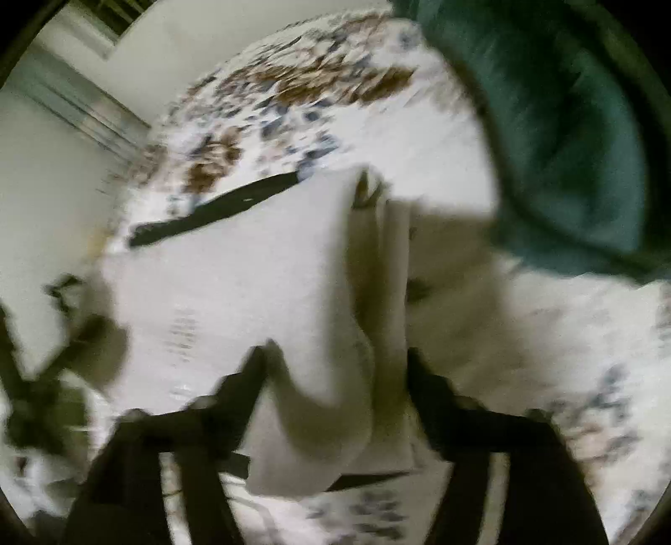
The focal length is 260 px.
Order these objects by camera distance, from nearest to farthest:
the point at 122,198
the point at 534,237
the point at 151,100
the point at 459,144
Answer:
the point at 534,237
the point at 459,144
the point at 122,198
the point at 151,100

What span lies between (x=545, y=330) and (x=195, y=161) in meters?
0.635

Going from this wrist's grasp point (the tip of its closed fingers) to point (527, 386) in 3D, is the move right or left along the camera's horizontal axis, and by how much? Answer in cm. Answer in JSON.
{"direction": "right", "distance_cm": 17.4}

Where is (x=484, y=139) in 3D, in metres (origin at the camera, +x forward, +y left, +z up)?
(0.239, -0.187, 0.179)

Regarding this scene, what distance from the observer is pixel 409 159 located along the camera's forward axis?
0.907ft

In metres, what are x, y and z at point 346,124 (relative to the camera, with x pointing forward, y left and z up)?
(0.331, -0.023, 0.239)

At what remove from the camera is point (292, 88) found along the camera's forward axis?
409 mm

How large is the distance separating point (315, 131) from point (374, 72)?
0.180 meters

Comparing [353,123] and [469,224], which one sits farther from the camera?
[353,123]

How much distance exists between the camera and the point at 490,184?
0.746 feet

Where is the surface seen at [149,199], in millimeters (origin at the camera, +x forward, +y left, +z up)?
(489, 440, 210)

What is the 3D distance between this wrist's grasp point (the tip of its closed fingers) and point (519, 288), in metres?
0.187

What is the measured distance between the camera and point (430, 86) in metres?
0.297

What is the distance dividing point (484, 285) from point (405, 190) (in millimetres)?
133

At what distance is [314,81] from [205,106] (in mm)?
360

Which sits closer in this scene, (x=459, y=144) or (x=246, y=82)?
(x=459, y=144)

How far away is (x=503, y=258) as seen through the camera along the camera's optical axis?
0.677ft

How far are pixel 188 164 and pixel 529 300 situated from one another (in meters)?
0.627

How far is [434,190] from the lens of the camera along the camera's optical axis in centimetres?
25.3

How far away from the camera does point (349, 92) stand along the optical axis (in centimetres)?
35.1

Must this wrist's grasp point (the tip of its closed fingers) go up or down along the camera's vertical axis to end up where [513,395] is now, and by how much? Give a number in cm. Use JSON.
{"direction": "down", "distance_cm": 6.0}

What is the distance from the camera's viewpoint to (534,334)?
179mm

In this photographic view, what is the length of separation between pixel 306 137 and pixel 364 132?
9.2 centimetres

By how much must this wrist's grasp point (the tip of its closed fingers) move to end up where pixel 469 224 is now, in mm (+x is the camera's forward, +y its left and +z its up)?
(99, -137, 98)

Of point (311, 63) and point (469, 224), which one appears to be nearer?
point (469, 224)

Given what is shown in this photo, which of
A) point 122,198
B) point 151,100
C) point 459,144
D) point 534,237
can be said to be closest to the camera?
point 534,237

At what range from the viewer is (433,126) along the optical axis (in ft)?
0.907
